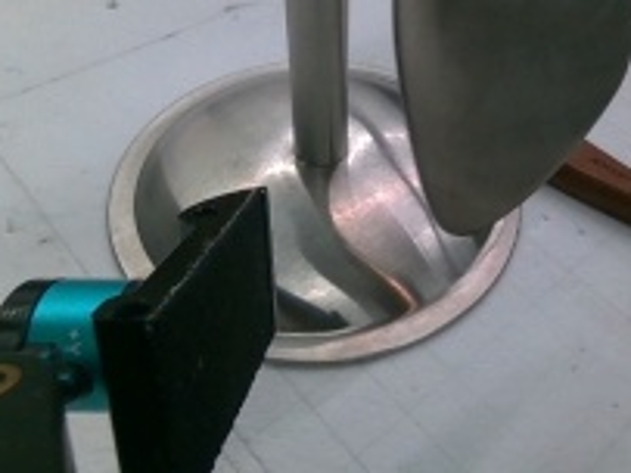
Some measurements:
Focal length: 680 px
Measured from the camera, the surface at column 222, row 79 is 294 millimetres away.
The surface at column 26, row 172 sits 266 millimetres from the camera.
As the crow flies, the surface at column 26, row 172 to the surface at column 458, row 390 is 175 millimetres.
From the camera's viewpoint, the farther of the surface at column 135, row 434 and the surface at column 147, row 216 is the surface at column 147, row 216.
Measured from the camera, the surface at column 402, row 430 is 196 millimetres away.
In this image, the depth of the surface at column 458, row 390 is roughly 203 millimetres.
From the viewpoint of this photo, the surface at column 529, row 371 is 205 millimetres away.
